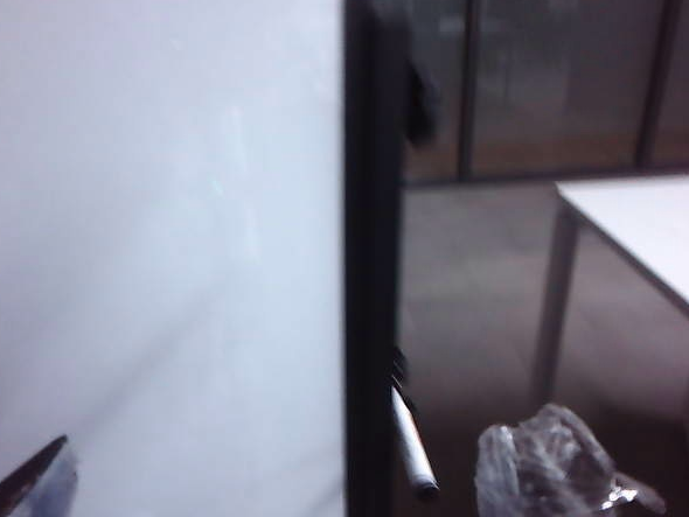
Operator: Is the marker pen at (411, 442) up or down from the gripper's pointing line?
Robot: down
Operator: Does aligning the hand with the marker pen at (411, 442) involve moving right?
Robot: yes
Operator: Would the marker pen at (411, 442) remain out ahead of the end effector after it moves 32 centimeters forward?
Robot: no
